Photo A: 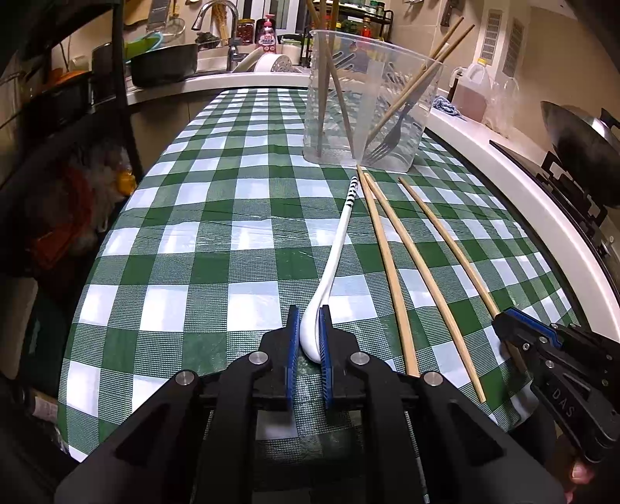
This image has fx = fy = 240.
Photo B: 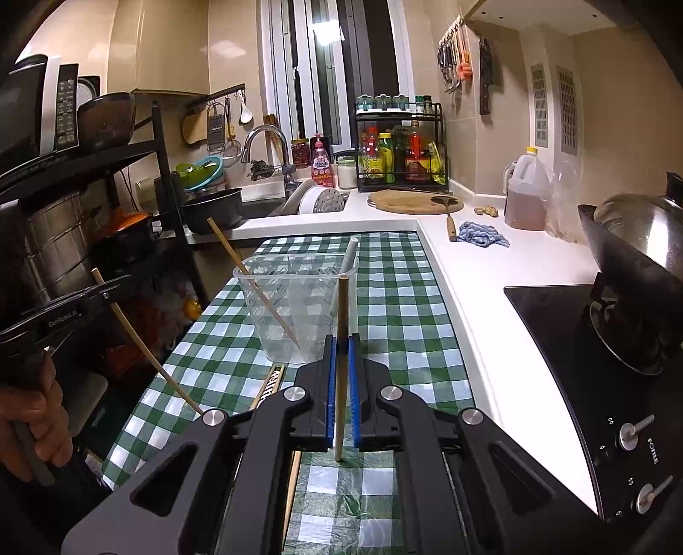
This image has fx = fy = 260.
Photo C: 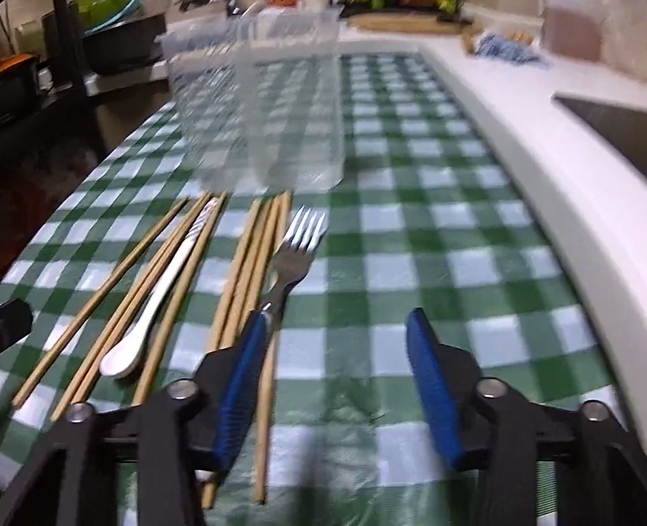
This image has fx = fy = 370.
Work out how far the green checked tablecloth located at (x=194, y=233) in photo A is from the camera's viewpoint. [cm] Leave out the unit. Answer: 16.6
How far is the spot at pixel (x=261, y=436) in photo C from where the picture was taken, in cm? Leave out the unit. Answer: 16.3
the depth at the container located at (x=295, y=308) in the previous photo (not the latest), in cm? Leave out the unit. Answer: 31.9
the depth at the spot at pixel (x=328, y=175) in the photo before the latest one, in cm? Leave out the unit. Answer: 118.0
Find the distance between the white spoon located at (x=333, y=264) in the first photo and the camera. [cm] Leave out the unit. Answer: 15.6
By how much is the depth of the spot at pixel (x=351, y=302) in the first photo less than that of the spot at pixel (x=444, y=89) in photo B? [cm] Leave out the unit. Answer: 71.8
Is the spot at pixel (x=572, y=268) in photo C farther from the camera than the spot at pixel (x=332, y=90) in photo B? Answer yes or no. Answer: no
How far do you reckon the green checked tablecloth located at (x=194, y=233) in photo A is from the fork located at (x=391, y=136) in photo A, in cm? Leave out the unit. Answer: 23.2
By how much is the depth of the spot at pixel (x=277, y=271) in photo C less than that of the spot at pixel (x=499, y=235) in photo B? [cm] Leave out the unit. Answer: 30.8
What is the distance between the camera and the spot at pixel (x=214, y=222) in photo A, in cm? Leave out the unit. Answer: 17.6
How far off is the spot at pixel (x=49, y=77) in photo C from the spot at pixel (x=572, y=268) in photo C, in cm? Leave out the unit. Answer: 127.7
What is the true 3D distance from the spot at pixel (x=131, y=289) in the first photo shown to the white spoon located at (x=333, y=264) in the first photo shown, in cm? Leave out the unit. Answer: 14.0
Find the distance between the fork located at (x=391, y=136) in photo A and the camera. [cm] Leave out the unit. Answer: 24.3
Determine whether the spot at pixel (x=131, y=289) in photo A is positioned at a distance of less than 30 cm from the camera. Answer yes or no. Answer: yes
